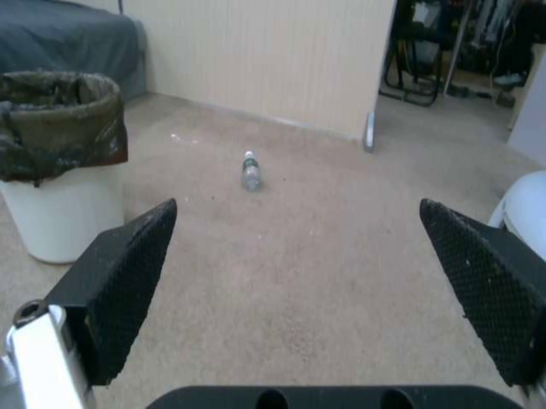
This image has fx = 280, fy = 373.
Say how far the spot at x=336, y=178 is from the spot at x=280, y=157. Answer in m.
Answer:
approximately 0.245 m
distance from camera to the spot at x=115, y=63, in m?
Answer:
approximately 1.303 m
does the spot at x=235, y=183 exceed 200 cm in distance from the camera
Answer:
no
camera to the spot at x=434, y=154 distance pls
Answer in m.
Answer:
approximately 1.424 m
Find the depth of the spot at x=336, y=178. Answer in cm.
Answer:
approximately 107.6 cm
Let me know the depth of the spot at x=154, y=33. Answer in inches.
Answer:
approximately 61.3 in
